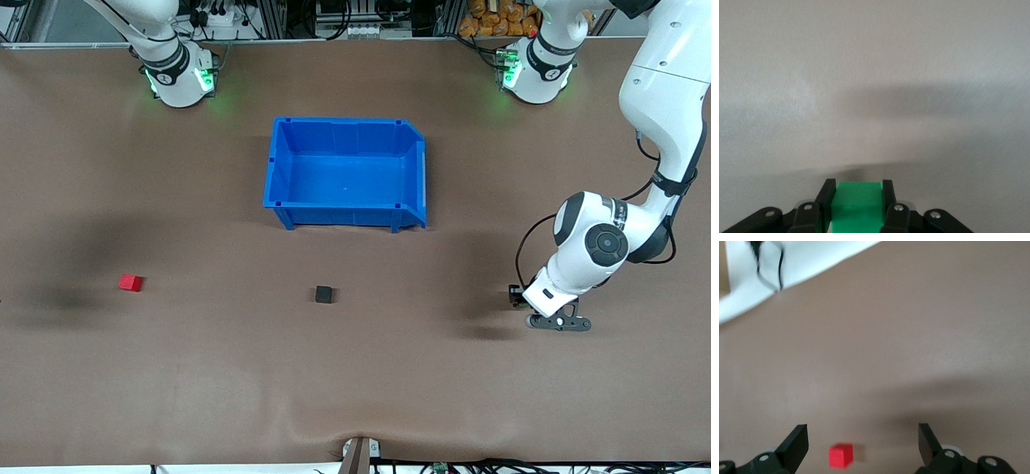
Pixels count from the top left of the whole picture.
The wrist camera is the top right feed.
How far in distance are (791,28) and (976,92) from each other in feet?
0.57

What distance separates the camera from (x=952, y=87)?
18.9 centimetres

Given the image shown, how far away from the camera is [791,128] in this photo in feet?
0.61

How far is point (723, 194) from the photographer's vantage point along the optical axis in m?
0.19

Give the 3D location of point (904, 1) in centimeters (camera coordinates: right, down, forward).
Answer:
(2.6, -10.0, 18.3)

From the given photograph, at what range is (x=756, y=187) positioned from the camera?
189mm

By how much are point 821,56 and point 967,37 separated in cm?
13.1

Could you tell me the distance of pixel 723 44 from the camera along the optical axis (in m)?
0.18

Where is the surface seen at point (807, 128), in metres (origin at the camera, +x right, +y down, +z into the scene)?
(-0.061, 0.011, 0.187)

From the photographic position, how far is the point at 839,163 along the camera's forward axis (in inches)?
7.48

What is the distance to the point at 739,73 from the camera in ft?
0.60

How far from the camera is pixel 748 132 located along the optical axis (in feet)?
0.61

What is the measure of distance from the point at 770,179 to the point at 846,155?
2.93 inches

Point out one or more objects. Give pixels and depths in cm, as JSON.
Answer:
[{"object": "green cube", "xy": [856, 210], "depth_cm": 13.2}]

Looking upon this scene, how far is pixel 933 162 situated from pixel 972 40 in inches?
4.54
